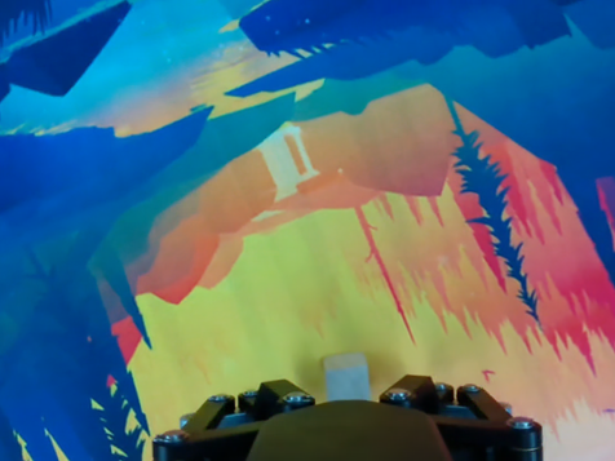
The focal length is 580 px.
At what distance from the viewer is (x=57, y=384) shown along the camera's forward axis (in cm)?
30.0

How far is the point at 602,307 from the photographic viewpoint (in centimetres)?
26.9

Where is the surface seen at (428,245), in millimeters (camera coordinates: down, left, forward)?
(7, -58, 276)

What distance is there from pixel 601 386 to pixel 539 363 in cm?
3.2

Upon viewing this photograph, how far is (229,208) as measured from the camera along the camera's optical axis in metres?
0.28

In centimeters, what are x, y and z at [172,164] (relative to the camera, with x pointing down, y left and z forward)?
(-3.1, 6.4, 28.3)

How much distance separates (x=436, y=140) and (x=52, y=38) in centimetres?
18.5

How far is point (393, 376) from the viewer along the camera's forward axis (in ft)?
0.93

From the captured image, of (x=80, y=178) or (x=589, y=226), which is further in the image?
(x=80, y=178)

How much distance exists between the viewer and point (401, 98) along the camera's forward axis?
270 mm

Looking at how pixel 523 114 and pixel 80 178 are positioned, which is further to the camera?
pixel 80 178

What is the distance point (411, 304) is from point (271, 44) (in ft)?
0.46

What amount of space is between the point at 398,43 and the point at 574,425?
202mm

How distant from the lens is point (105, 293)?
0.29 meters

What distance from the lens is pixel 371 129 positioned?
10.75 inches

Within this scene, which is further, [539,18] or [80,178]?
[80,178]

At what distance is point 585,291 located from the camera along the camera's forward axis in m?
0.27

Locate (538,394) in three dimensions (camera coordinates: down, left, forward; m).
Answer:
(0.080, -0.112, 0.277)

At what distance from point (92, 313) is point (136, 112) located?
0.10m

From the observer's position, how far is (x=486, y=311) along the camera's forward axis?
276 millimetres
